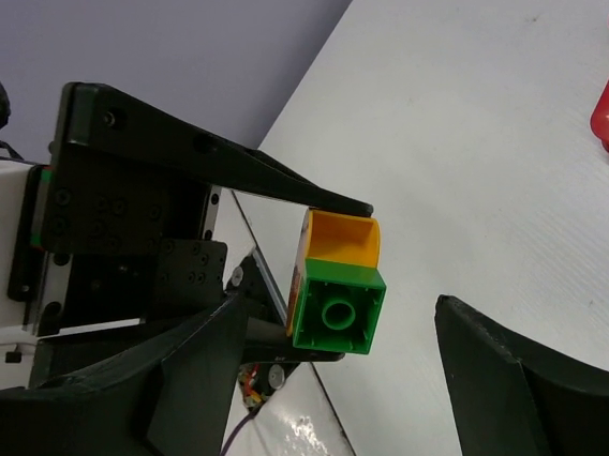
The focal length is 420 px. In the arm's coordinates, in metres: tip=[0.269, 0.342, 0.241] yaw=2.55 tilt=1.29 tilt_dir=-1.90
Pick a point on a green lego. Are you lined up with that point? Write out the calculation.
Green lego: at (341, 294)
Spot straight below the gripper: (379, 311)
Error right in the picture ≈ -0.009 m
Error up in the picture ≈ 0.007 m
Picture right, in the arm's axes = (cos(yaw), sin(yaw)) = (cos(2.55), sin(2.55)) = (-0.830, 0.558)
Picture up, in the arm's axes = (-sin(yaw), cos(yaw)) = (-0.558, -0.830)
Move = error right × picture right + error up × picture up = -0.009 × (-0.830, 0.558) + 0.007 × (-0.558, -0.830) = (0.004, -0.011) m
Goal = tip + move = (0.269, 0.342) + (0.004, -0.011) = (0.273, 0.331) m
Distance to move = √(0.004² + (-0.011)²) = 0.012 m
Lined up (within 0.02 m)? 0.012 < 0.02, so yes
